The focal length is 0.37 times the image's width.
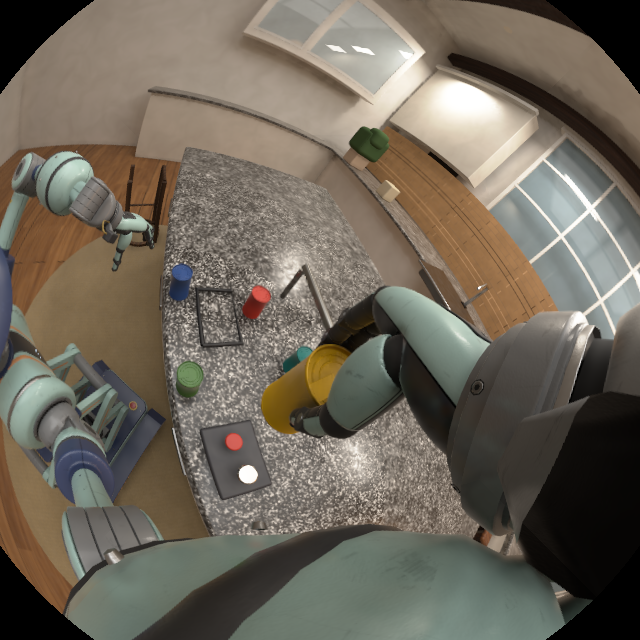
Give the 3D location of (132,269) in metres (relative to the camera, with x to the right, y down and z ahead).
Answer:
(-1.413, -0.381, 1.358)

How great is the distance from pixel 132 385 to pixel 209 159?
1.390 meters

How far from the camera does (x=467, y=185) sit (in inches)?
99.02

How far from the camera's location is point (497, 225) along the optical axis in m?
2.004

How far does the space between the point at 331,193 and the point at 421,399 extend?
3.676 metres

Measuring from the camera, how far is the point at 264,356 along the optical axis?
0.647 meters

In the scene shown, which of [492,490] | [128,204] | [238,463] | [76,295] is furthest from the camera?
[128,204]

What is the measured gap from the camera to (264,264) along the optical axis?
2.767ft

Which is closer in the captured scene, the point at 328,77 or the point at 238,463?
the point at 238,463

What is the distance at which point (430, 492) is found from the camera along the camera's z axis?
0.688 m

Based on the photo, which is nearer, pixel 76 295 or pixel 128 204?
pixel 76 295

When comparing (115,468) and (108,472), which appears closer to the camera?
(108,472)

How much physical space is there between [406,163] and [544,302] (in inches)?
105.99

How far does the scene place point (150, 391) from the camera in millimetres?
1089

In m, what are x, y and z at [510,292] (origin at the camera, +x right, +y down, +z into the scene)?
(2.065, -0.298, 1.963)

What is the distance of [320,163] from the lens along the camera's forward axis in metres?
3.194

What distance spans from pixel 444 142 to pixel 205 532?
454.1 cm

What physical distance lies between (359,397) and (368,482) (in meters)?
0.698

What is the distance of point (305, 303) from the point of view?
33.74 inches

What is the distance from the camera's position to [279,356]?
2.216 feet

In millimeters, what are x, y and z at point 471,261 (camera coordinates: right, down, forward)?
(1773, -685, 2311)

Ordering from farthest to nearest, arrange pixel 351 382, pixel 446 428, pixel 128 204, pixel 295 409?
pixel 128 204 > pixel 295 409 > pixel 351 382 > pixel 446 428

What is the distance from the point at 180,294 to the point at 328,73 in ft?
11.238
